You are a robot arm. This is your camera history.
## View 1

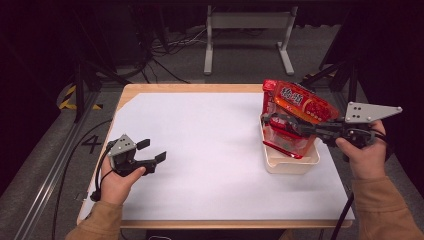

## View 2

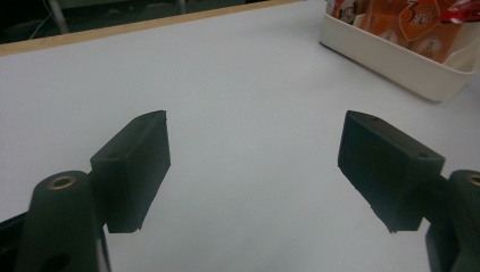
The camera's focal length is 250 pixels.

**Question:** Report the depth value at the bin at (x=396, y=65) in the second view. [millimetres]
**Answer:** 342

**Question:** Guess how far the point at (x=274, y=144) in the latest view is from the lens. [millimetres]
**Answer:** 248

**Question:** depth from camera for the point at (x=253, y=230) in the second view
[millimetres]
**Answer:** 183

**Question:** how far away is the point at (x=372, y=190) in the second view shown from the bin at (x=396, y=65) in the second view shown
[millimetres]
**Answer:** 331

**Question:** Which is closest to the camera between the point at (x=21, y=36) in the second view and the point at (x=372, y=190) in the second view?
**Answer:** point at (x=372, y=190) in the second view

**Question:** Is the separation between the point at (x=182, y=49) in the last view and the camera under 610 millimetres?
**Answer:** Yes.

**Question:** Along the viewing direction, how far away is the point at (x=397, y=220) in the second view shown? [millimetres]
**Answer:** 75

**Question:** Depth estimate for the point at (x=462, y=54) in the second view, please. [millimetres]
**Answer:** 359

